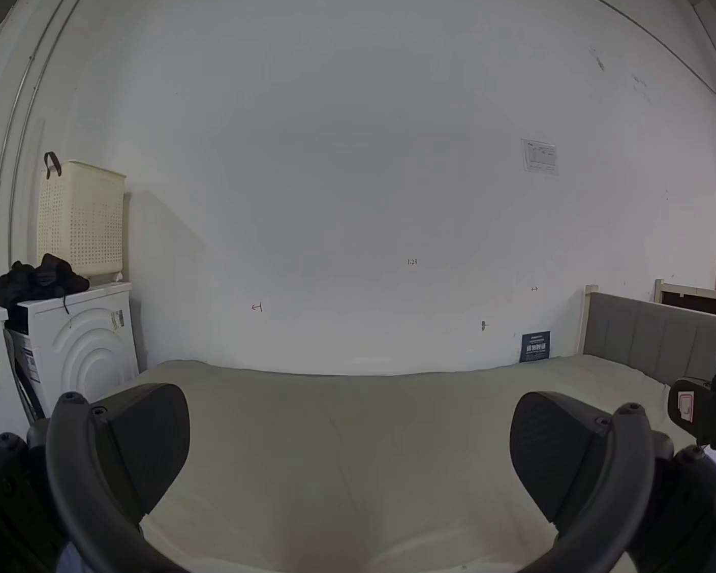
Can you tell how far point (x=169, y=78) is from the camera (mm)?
1000 mm
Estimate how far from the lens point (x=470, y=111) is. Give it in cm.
106.5 cm
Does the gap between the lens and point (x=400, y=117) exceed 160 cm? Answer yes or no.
no
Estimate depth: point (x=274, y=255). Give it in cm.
113.3 cm
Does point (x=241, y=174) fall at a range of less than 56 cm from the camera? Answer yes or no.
no
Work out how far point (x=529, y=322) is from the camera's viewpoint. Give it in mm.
1196 mm
